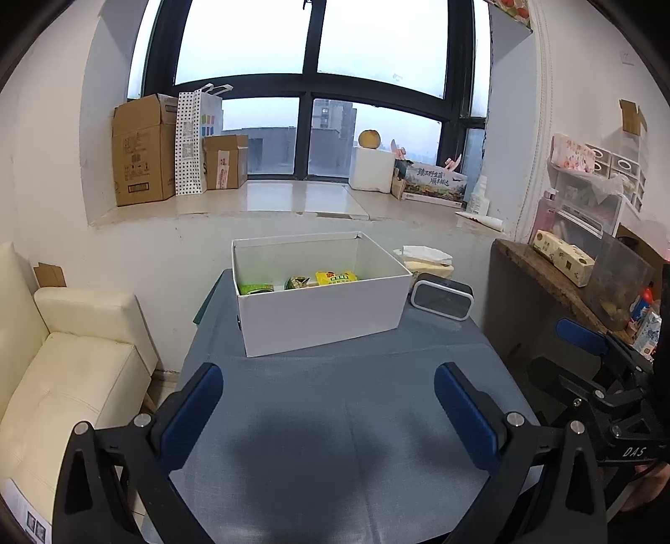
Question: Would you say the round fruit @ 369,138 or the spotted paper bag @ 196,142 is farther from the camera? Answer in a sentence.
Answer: Measured from the camera, the farther of the round fruit @ 369,138 and the spotted paper bag @ 196,142 is the round fruit.

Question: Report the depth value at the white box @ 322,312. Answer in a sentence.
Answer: The white box @ 322,312 sits 387 millimetres from the camera.

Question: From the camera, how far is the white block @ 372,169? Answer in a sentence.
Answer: The camera sees the white block @ 372,169 at a depth of 935 millimetres.

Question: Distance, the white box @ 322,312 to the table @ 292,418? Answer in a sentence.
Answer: The actual distance between the white box @ 322,312 and the table @ 292,418 is close to 162 millimetres.

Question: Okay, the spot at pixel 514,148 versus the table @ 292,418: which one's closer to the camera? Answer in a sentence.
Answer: Of the two, the spot at pixel 514,148 and the table @ 292,418, the one nearest the camera is the table @ 292,418.

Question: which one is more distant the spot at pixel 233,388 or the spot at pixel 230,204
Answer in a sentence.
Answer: Of the spot at pixel 233,388 and the spot at pixel 230,204, the more distant from the viewpoint is the spot at pixel 230,204.

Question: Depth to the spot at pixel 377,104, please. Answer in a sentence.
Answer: The spot at pixel 377,104 is at a depth of 938 millimetres.

